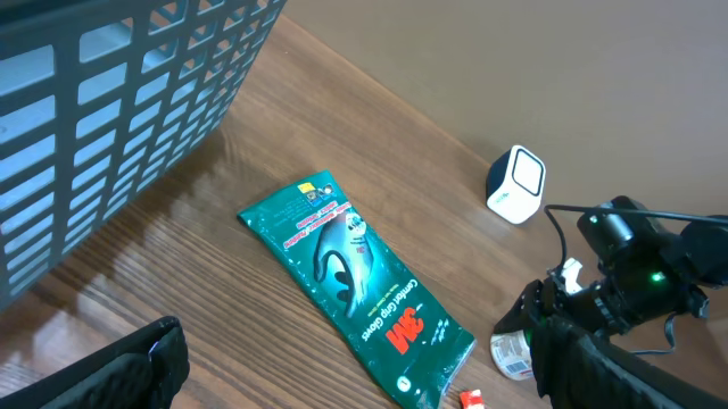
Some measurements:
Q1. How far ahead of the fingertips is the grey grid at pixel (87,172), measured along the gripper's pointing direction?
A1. The grey grid at pixel (87,172) is 13.9 centimeters ahead.

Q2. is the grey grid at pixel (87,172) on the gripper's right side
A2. No

